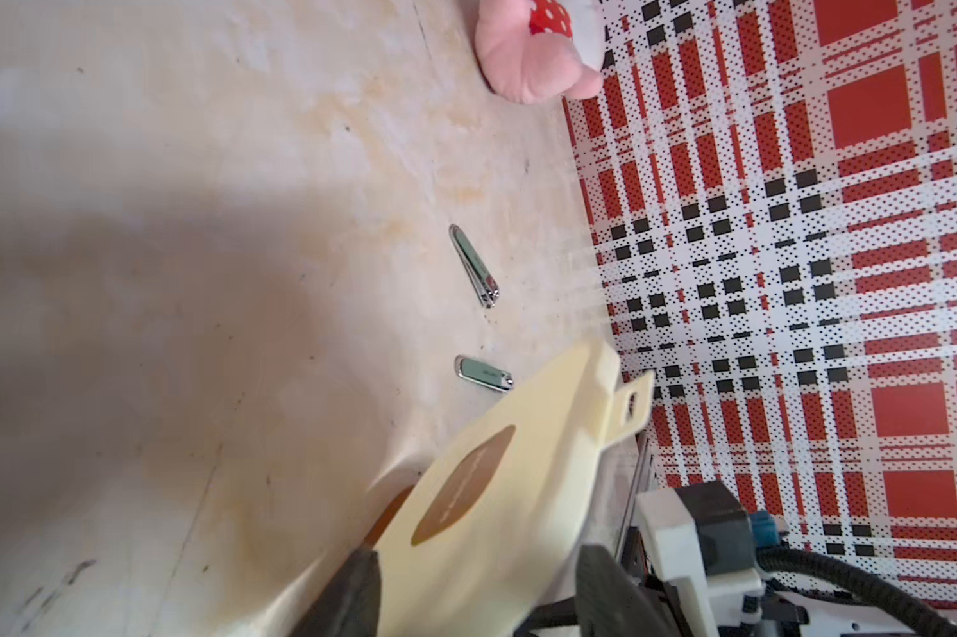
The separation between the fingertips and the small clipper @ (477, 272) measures 209 millimetres.
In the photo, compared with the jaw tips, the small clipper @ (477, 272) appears higher.
